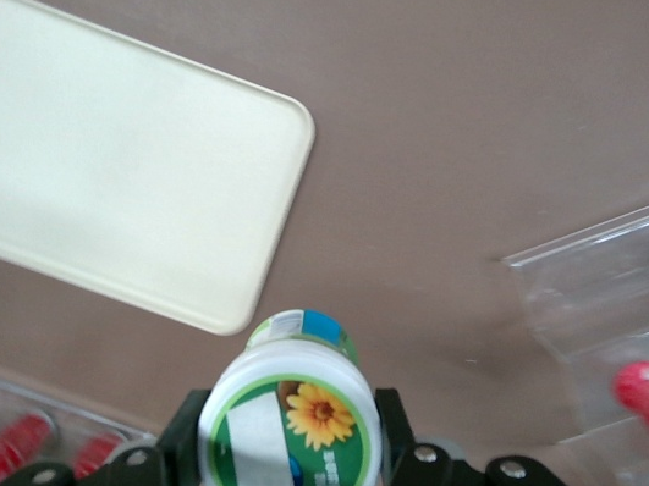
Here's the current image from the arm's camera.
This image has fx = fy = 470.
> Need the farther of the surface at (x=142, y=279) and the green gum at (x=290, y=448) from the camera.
Of the surface at (x=142, y=279) and the green gum at (x=290, y=448), the more remote from the camera is the surface at (x=142, y=279).
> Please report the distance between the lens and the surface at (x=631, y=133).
In this image, the depth of the surface at (x=631, y=133) is roughly 49.0 cm.
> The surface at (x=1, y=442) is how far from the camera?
Relative to the camera, the surface at (x=1, y=442) sits at a depth of 48.5 cm.
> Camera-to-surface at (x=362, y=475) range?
The depth of the surface at (x=362, y=475) is 13.3 cm.
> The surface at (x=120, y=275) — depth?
The surface at (x=120, y=275) lies at roughly 52.4 cm from the camera.
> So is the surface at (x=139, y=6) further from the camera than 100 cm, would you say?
no
